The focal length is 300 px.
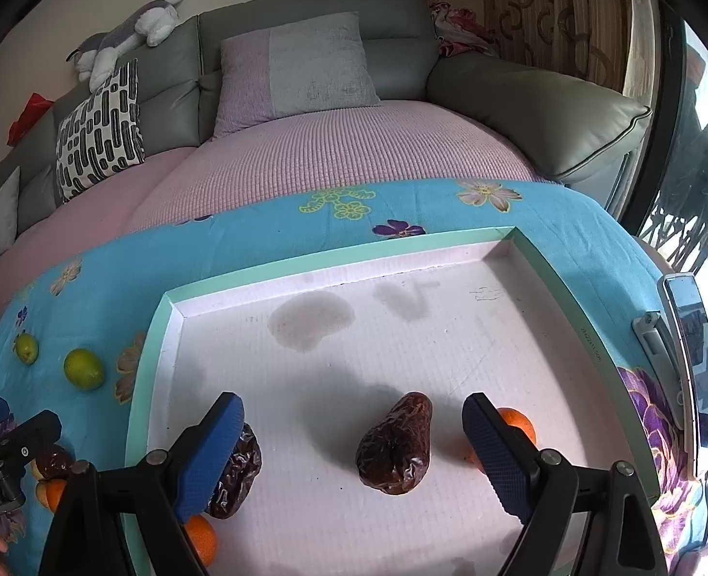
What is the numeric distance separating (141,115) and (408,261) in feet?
3.38

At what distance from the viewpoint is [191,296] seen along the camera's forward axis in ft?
0.69

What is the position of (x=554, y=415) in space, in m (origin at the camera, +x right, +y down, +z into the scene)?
(0.124, 0.075, 0.139)

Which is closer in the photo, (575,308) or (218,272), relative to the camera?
(575,308)

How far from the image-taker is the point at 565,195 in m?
0.31

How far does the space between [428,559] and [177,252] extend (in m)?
0.35

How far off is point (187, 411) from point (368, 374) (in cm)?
12.5

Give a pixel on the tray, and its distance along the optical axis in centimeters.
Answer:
(152, 350), 17.3 centimeters

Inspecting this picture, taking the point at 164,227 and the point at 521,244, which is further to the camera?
the point at 164,227

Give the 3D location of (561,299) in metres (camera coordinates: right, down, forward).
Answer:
(0.148, 0.004, 0.174)

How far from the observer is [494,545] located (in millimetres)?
95

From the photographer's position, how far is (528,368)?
0.536 feet

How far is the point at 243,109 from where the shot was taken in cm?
58.2

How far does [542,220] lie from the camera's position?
274mm

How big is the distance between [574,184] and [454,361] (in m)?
0.44

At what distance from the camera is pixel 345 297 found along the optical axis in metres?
0.22

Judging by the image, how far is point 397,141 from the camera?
42.5 cm

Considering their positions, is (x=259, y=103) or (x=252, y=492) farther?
(x=259, y=103)
